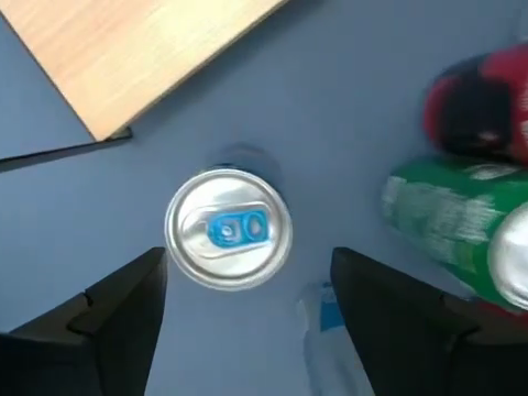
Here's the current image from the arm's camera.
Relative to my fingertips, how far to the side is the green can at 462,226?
4.0 in to the right.

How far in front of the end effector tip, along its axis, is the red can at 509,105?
Something like 2.8 in.

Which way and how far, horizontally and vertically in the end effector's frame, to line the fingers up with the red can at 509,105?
You'd move 4.9 in to the right and 1.6 in up.

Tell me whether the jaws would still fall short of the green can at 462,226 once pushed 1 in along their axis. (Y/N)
Y.

